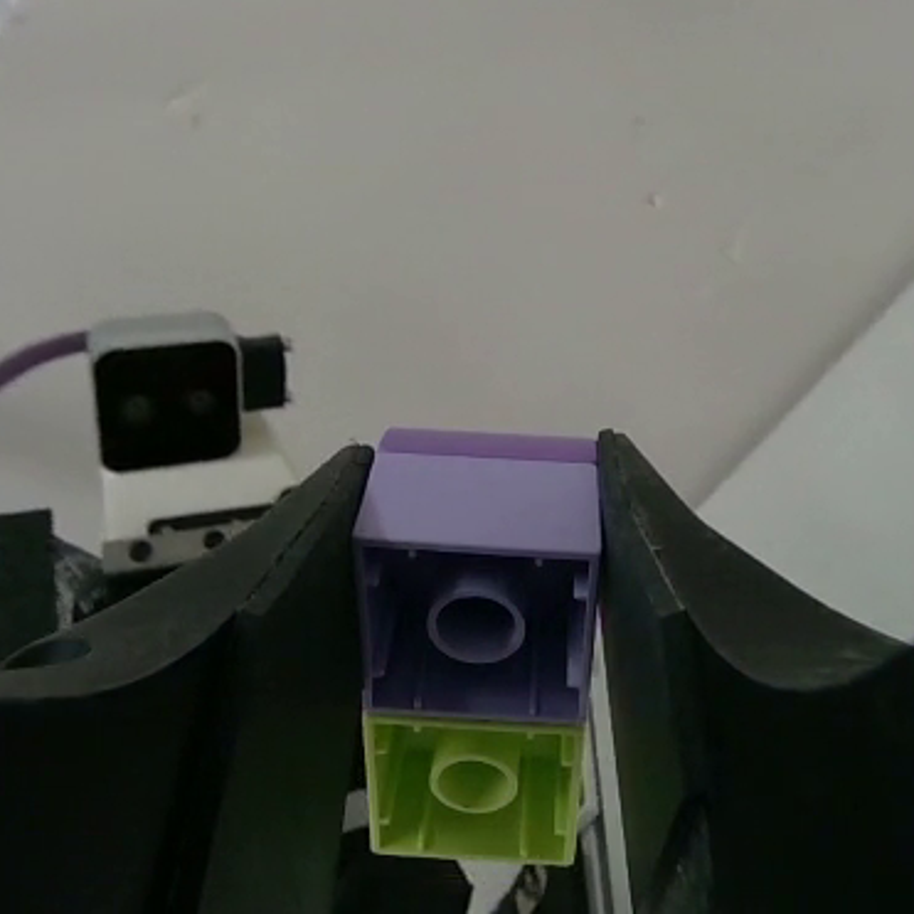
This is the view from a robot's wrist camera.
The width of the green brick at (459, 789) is 32 mm.
